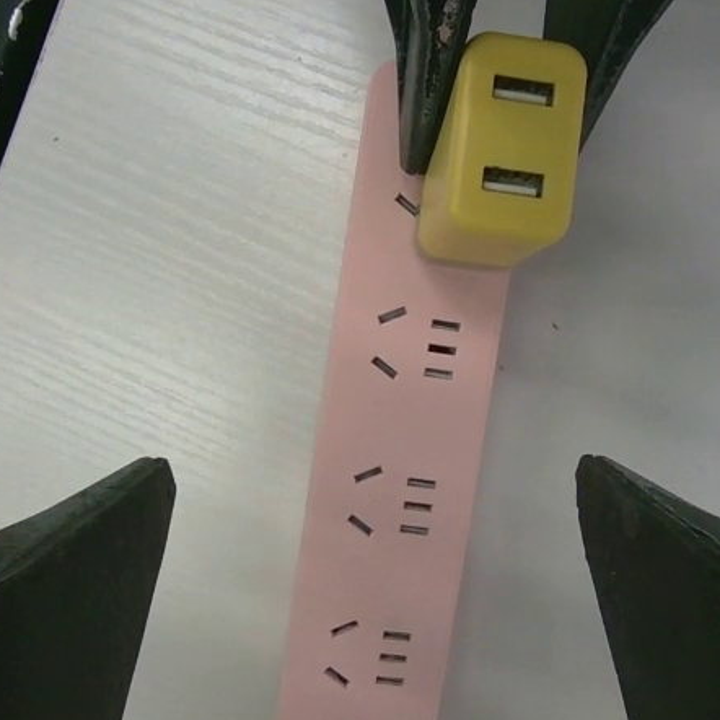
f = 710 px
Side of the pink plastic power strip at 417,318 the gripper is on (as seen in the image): left
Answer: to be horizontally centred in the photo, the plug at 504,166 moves left.
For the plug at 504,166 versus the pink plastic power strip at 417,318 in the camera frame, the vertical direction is up.
